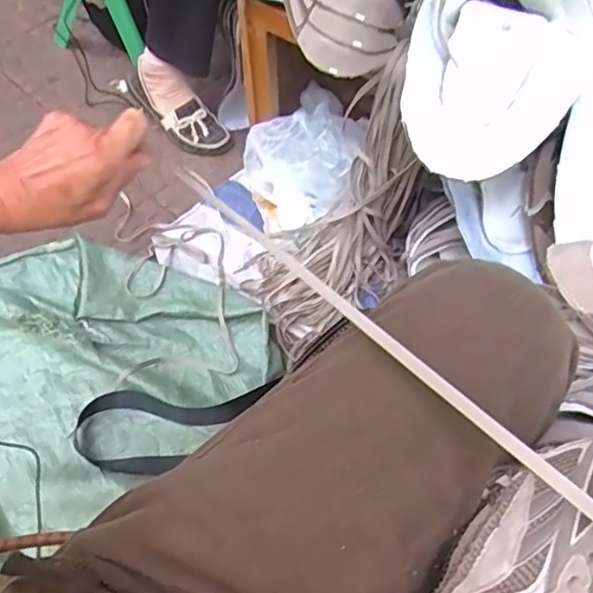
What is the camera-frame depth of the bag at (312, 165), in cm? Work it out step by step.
Edges: (256, 198), (362, 118)
Physical size across the view ≈ 22.7 cm
Apparent size = √((362 - 256)² + (198 - 118)²) = 133 px
Focal length ≈ 570 px
Distance from the camera = focal length × physical size / apparent size = 570 × 22.7 / 133 = 97.3 cm
